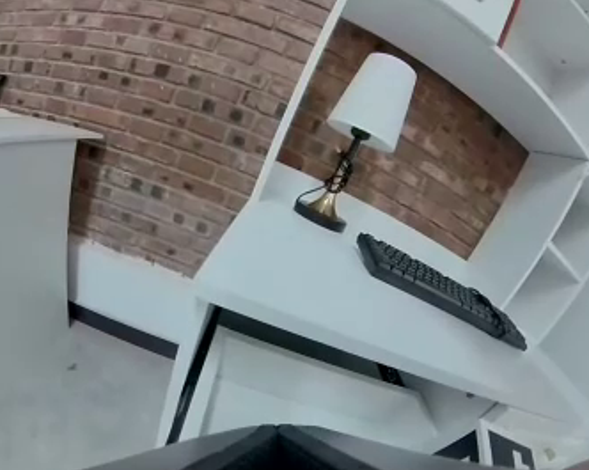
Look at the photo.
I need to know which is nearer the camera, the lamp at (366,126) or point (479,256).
Closer: the lamp at (366,126)
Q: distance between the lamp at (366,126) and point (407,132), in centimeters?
It's about 35.4 cm.
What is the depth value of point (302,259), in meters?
I'd say 0.332 m.
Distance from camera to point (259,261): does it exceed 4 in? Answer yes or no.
yes
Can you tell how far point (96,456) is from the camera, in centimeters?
Approximately 48.0 cm.
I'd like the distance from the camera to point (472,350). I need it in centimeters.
It's 31.5 cm away.
